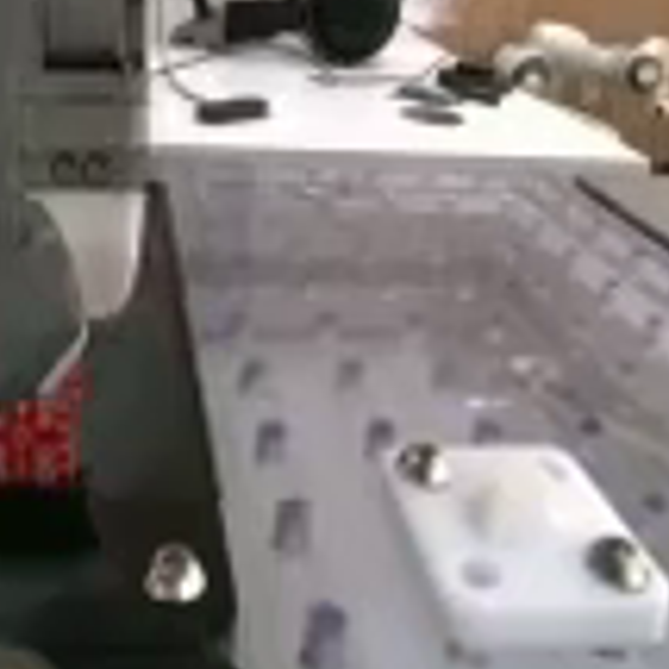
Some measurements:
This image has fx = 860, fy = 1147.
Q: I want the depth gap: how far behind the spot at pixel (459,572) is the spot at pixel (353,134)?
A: Along the viewing axis, the spot at pixel (353,134) lies beyond the spot at pixel (459,572) by 56.0 cm.
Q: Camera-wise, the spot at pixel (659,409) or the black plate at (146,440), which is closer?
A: Between the spot at pixel (659,409) and the black plate at (146,440), the one more in the foreground is the black plate at (146,440).
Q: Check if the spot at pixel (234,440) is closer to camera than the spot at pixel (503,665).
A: no
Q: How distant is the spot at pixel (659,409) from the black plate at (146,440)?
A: Taking depth into account, the black plate at (146,440) and the spot at pixel (659,409) are 12.9 cm apart.
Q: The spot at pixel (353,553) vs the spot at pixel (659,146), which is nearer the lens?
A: Of the two, the spot at pixel (353,553) and the spot at pixel (659,146), the one nearest the camera is the spot at pixel (353,553).
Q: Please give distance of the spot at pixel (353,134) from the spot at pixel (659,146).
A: The actual distance between the spot at pixel (353,134) and the spot at pixel (659,146) is close to 256.5 cm.
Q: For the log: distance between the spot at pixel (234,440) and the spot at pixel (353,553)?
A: The distance from the spot at pixel (234,440) to the spot at pixel (353,553) is 3.7 cm.
